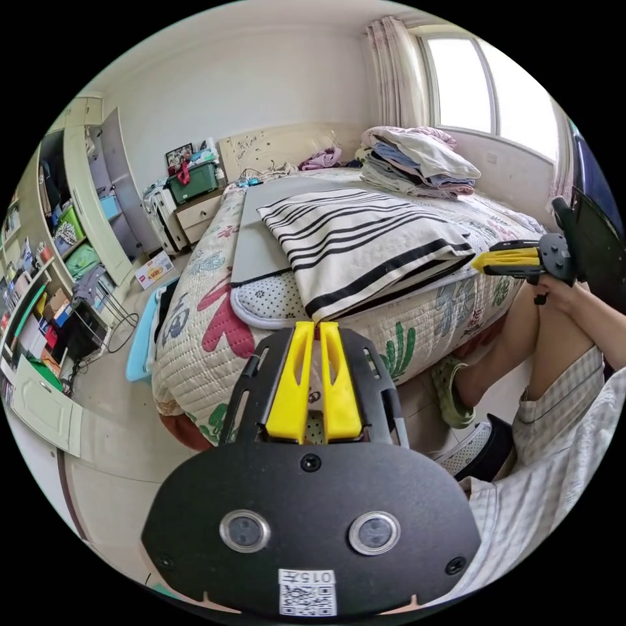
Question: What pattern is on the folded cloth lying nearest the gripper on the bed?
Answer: It has black stripes on a cream background.

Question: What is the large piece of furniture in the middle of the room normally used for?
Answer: Sleeping or resting

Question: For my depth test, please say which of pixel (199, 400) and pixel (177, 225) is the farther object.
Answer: pixel (177, 225)

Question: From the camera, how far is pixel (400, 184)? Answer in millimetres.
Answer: 737 mm

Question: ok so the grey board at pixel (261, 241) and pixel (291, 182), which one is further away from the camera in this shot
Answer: pixel (291, 182)

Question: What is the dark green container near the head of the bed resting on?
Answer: The bedside cabinet

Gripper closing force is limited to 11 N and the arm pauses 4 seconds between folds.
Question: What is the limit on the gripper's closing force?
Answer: 11 N

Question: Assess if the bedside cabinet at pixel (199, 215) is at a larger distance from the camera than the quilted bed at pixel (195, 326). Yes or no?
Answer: yes

